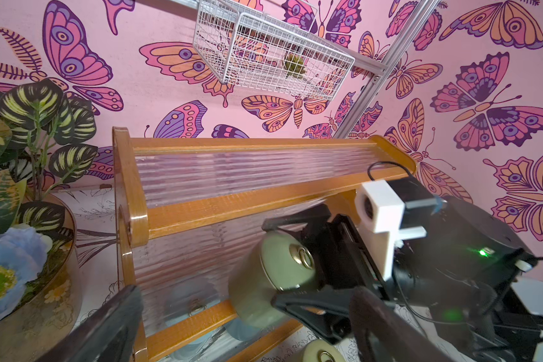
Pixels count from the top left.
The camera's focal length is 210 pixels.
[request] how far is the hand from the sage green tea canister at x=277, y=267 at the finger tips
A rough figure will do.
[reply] 124 mm
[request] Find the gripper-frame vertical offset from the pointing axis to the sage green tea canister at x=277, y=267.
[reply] down by 81 mm
